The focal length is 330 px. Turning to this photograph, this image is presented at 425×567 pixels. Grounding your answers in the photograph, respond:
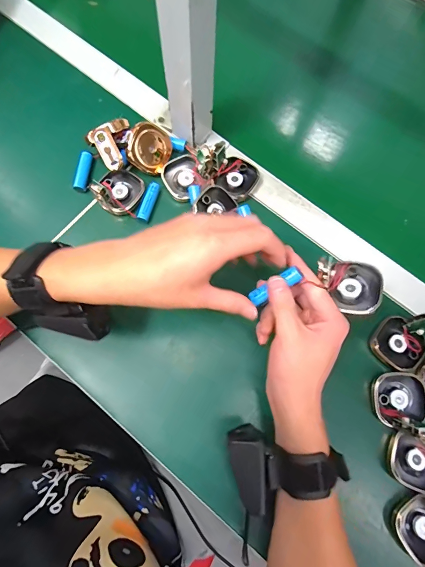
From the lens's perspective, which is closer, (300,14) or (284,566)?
(284,566)

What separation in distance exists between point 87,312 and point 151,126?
23.8 centimetres

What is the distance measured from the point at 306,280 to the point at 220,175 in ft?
0.65

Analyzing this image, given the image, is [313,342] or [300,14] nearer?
[313,342]

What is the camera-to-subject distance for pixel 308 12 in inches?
23.06

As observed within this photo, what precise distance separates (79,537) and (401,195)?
96.2 cm

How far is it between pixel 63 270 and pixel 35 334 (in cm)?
14.5

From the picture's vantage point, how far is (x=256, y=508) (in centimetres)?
29.3

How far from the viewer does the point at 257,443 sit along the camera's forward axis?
28.5 centimetres

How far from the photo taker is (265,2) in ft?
1.84

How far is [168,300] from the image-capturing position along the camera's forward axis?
0.26 meters

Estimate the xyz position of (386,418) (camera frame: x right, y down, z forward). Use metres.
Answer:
(0.181, 0.140, 0.347)

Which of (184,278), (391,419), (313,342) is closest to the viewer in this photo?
(184,278)

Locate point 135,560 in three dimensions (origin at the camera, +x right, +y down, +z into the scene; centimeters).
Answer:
(-7.0, 25.3, 30.6)

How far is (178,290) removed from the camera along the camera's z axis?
253mm

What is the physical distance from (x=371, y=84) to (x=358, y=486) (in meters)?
0.98

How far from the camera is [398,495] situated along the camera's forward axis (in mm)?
337

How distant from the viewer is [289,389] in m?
0.28

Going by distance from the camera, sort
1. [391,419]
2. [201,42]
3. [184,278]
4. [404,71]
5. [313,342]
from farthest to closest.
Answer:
1. [404,71]
2. [391,419]
3. [201,42]
4. [313,342]
5. [184,278]

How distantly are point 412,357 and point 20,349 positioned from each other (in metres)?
1.17

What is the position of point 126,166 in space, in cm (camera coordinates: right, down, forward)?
(-10.7, -14.7, 41.8)

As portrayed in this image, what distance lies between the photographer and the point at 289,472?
0.28 metres
